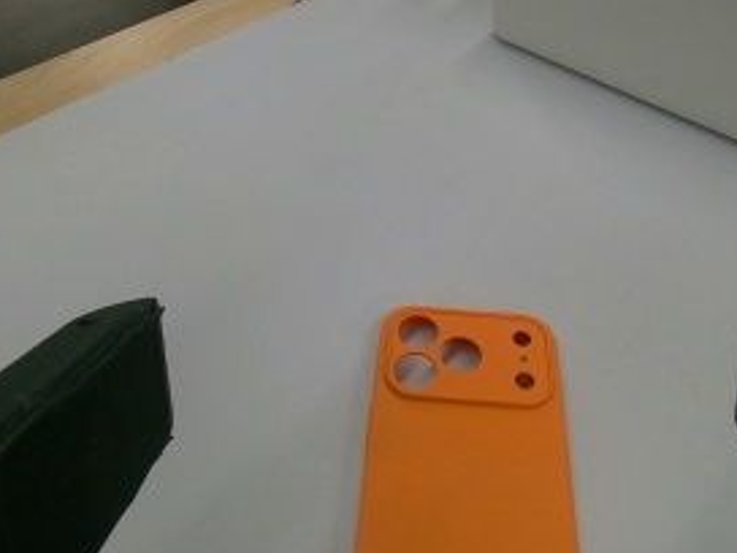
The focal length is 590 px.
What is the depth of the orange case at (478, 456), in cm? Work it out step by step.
Actual span ~ 7.3 cm
Edges: (367, 456), (567, 456)
Apparent span = 567 - 367 = 200 px
Depth = focal length * actual span / apparent span = 590 * 7.3 / 200 = 21.5 cm
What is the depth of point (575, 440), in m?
0.228
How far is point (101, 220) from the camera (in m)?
0.298
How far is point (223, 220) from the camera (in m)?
0.300
